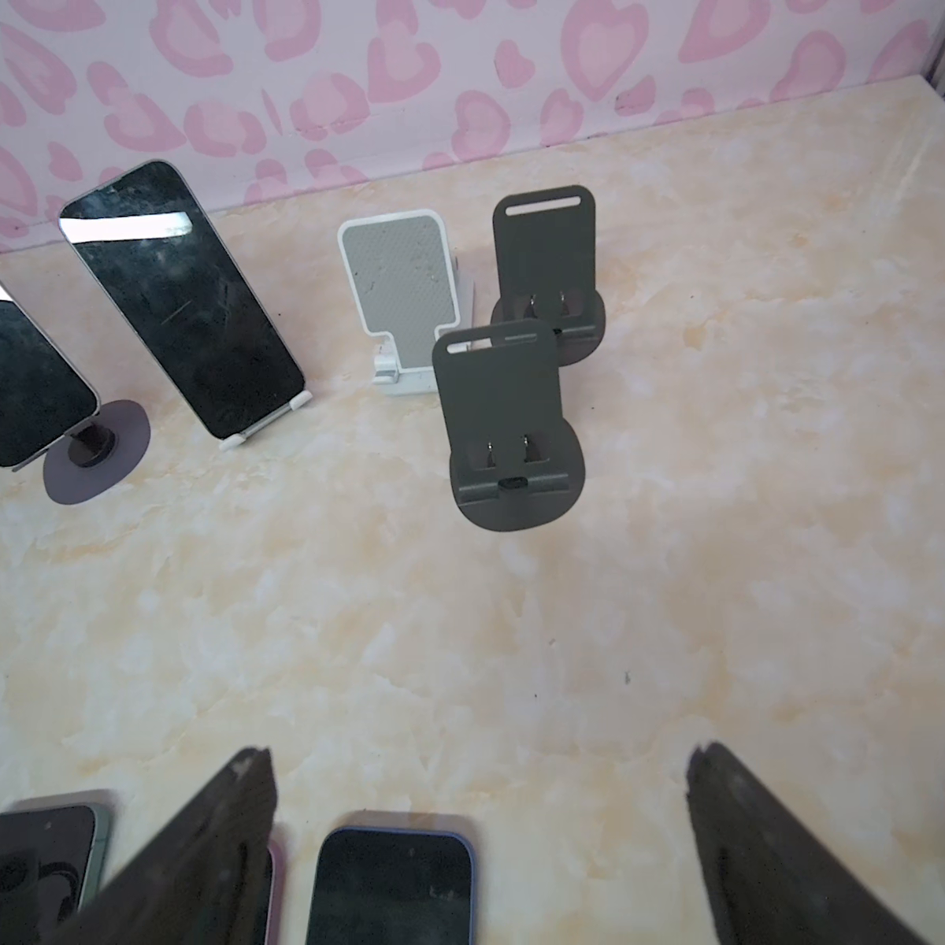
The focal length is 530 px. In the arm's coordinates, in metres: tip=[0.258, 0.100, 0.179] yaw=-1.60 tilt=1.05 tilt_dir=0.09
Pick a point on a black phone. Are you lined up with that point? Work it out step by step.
Black phone: at (394, 883)
Going straight down, the gripper lands at: (548, 817)
Error right in the picture ≈ -0.065 m
Error up in the picture ≈ -0.023 m
Picture right, in the arm's axes = (cos(yaw), sin(yaw)) = (cos(-1.60), sin(-1.60)) = (-0.029, -1.000)
Picture up, in the arm's axes = (-sin(yaw), cos(yaw)) = (1.000, -0.029)
Move = error right × picture right + error up × picture up = -0.065 × (-0.029, -1.000) + (-0.023) × (1.000, -0.029) = (-0.021, 0.066) m
Target = tip + move = (0.258, 0.100) + (-0.021, 0.066) = (0.237, 0.166) m
Length of the move = √((-0.021)² + 0.066²) = 0.069 m
Lined up (within 0.02 m)? 0.069 ≥ 0.02, so no
